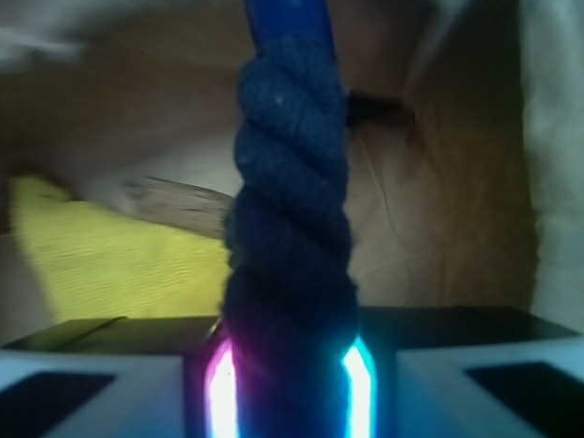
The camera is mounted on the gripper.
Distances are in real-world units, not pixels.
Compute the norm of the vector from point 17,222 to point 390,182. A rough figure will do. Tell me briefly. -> Looks like 18 cm.
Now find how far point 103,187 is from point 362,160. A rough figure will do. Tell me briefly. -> Close to 13 cm.
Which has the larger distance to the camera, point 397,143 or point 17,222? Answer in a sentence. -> The farther one is point 397,143.
